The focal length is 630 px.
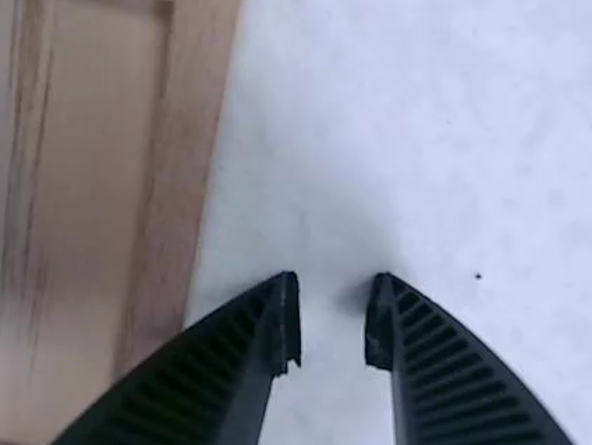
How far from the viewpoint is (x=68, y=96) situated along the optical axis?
123 mm

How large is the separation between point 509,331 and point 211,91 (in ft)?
0.28

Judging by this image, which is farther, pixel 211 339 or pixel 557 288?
pixel 557 288

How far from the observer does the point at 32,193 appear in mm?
134

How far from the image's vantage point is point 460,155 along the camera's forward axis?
0.13m

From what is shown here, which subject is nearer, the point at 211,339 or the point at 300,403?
the point at 211,339

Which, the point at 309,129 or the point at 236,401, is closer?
the point at 236,401

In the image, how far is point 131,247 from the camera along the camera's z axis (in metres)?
0.14

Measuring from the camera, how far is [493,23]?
115mm

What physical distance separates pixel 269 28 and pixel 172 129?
26 millimetres

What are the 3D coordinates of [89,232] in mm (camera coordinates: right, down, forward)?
(-44, 2, 136)

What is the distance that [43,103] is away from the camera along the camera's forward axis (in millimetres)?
124

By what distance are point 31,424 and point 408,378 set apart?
10.7 centimetres

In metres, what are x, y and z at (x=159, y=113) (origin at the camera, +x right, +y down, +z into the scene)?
(-0.026, -0.021, 0.120)

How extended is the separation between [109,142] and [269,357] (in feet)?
0.17

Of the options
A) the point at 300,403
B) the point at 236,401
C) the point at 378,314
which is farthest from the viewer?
the point at 300,403

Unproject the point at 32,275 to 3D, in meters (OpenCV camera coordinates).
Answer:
(-0.058, 0.012, 0.143)

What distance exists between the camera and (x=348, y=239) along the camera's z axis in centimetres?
13.7

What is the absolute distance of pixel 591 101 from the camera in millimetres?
120

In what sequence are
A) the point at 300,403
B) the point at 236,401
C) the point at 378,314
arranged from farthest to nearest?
the point at 300,403
the point at 378,314
the point at 236,401

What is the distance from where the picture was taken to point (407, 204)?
132mm

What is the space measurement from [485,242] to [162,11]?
80mm

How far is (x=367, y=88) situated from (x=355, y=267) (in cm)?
4.0
